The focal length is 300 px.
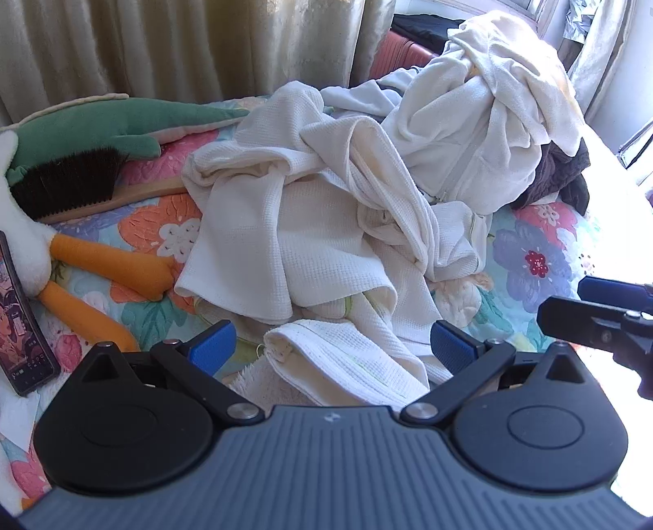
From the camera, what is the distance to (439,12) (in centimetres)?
75.0

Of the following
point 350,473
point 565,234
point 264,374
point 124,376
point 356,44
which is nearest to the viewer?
point 350,473

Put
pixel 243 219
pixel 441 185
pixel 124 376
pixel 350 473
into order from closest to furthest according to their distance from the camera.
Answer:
pixel 350 473 < pixel 124 376 < pixel 243 219 < pixel 441 185

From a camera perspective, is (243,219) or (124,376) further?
(243,219)

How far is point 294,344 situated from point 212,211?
15.8cm

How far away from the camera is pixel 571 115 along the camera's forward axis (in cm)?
31.4

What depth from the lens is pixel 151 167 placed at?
0.348 metres

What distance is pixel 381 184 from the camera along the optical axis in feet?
0.846

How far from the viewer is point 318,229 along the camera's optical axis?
0.281m

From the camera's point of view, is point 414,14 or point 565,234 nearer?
point 565,234

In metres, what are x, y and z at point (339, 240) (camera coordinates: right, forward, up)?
(0.008, 0.284, 0.012)

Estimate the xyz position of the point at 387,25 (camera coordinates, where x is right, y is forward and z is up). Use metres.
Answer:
(0.149, 0.629, 0.598)

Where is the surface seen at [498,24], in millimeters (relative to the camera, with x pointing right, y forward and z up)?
(267, 326, 364)

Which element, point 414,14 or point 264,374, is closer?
point 264,374

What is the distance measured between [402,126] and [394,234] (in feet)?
0.510

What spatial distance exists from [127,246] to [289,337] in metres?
0.236

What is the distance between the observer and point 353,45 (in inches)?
23.38

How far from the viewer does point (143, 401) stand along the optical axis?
0.184ft

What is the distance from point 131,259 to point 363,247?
0.771ft

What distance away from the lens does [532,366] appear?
0.078 metres

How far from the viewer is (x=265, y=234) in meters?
0.237

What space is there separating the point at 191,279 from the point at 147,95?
39.1 cm

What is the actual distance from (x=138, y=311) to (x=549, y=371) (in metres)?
0.320
